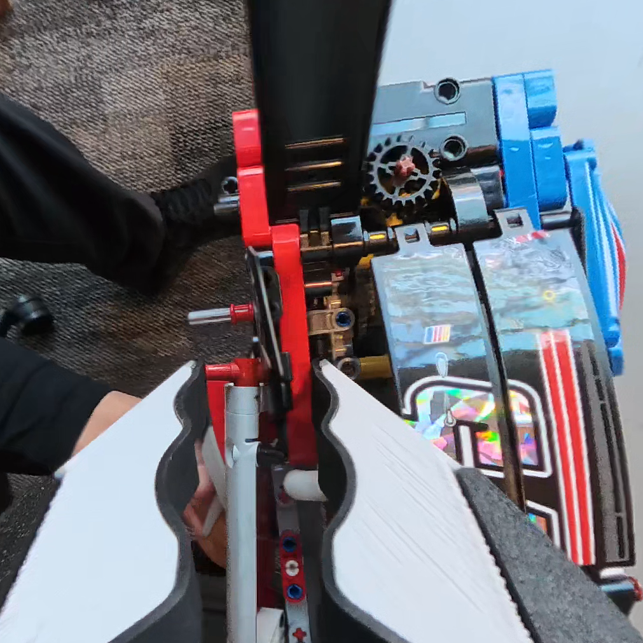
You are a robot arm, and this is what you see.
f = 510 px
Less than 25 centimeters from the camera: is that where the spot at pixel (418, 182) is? Yes.
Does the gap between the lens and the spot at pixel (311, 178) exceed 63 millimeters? Yes.
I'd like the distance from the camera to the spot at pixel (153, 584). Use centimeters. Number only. 6.4
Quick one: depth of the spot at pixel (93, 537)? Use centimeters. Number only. 7.1
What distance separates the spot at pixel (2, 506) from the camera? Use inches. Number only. 15.8
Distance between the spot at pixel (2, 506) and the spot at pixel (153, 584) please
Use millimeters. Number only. 446
